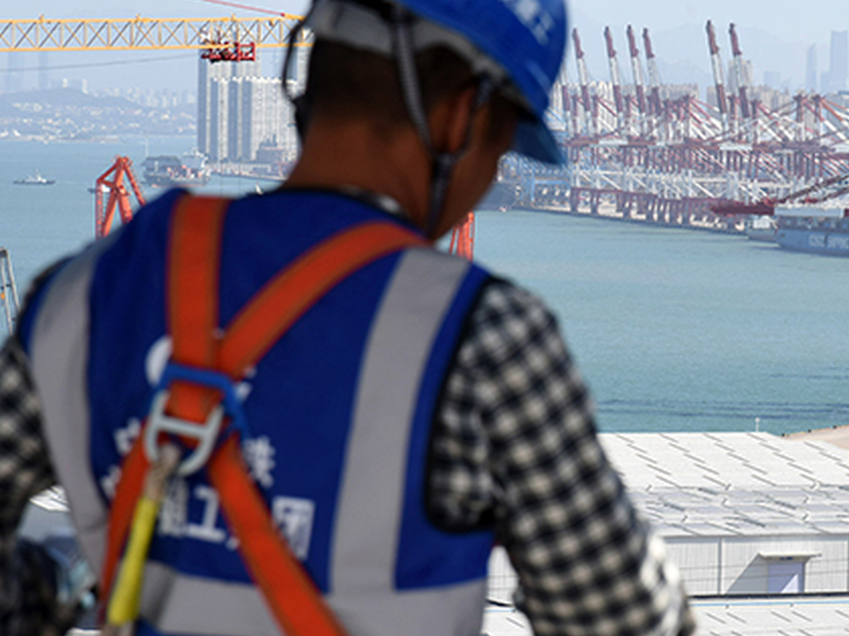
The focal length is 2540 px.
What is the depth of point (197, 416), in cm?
233.0
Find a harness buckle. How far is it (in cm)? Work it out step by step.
Pixel: (189, 427)
Edge pixels: (150, 463), (227, 376)
Size in pixels = √((227 − 150)² + (463 − 376)²) = 116 px
Physical size ≈ 10.6 cm
Depth = focal length × physical size / size in pixels = 2540 × 10.6 / 116 = 232.1 cm
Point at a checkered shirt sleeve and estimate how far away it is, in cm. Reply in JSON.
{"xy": [552, 495], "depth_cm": 238.0}
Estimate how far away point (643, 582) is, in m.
2.466
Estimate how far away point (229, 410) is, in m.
2.330
